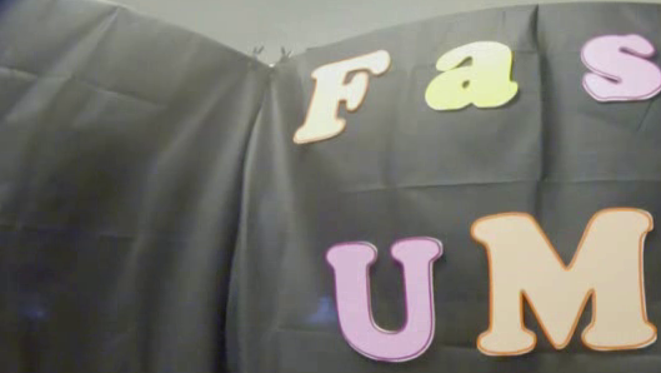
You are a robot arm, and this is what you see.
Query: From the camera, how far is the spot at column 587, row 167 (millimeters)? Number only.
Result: 732
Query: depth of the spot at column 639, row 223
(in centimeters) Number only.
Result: 62.0
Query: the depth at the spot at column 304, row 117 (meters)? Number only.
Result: 1.347
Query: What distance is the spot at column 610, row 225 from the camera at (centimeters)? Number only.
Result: 65.2
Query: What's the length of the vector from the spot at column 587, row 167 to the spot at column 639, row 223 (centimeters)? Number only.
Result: 17.8
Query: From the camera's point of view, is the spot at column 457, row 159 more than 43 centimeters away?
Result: yes
